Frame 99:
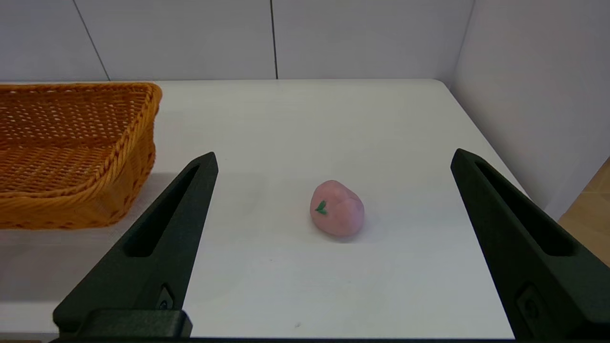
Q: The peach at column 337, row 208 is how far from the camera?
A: 33 centimetres.
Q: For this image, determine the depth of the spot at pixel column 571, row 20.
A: 36 centimetres.
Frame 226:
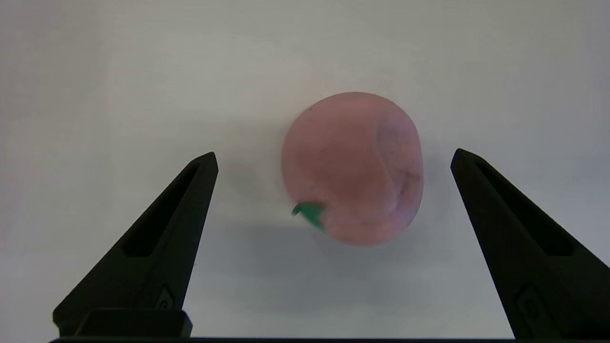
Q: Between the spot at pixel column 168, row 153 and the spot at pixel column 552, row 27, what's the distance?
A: 26 centimetres.
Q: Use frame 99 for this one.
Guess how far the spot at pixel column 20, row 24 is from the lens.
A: 67 centimetres.
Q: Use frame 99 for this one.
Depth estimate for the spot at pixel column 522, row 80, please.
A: 44 centimetres.
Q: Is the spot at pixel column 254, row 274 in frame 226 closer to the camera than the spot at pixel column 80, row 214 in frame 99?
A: Yes.
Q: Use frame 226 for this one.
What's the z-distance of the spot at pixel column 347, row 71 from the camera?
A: 20 centimetres.
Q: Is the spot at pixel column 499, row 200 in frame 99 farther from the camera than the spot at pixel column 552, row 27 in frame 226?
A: No.
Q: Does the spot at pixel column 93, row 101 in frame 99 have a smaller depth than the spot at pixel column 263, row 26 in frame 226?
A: No.
